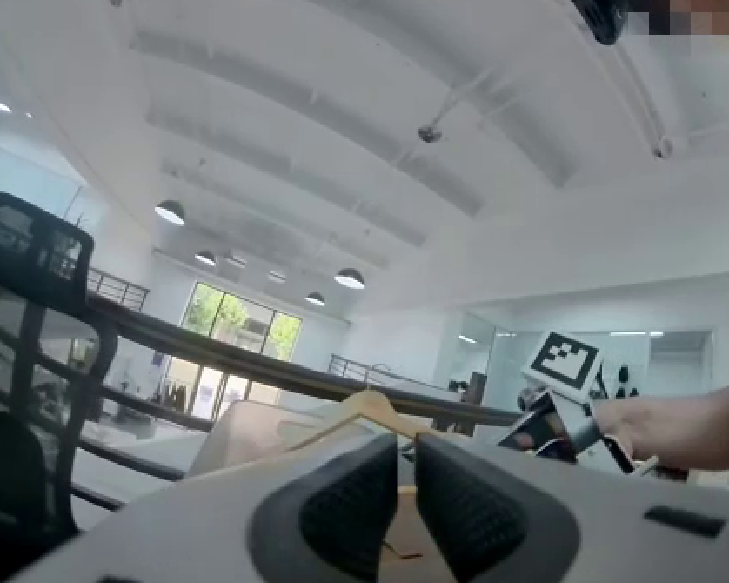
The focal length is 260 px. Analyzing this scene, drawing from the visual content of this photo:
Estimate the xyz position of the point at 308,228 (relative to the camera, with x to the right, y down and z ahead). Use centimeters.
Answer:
(-120.7, -134.5, 559.5)

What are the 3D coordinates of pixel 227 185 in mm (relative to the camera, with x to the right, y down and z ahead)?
(-2844, -2164, 5004)

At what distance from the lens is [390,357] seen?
196.27 inches

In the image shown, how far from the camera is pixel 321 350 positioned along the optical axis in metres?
7.100

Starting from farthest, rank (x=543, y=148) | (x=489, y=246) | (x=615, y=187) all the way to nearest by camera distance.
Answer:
(x=489, y=246), (x=543, y=148), (x=615, y=187)

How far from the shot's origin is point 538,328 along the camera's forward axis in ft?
12.864

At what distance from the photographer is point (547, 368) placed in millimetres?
205

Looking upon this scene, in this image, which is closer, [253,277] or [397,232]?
[397,232]

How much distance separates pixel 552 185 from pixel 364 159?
245.7cm

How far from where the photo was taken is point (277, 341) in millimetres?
6834

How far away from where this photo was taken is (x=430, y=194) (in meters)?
3.692

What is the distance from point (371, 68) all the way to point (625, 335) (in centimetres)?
460.4

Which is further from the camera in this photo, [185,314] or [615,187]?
[185,314]

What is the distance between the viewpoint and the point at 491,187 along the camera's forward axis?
3112 mm

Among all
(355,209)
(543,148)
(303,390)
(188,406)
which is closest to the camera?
(303,390)

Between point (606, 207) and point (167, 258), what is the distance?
8655mm

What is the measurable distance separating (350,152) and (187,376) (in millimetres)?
7243

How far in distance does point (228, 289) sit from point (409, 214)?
4.987 meters

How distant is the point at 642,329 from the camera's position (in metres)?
2.334

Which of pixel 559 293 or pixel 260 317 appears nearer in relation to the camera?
pixel 559 293

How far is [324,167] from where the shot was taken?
157.04 inches

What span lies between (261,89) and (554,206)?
3696 mm

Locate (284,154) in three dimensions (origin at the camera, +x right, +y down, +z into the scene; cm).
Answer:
(-131.8, -219.1, 394.5)
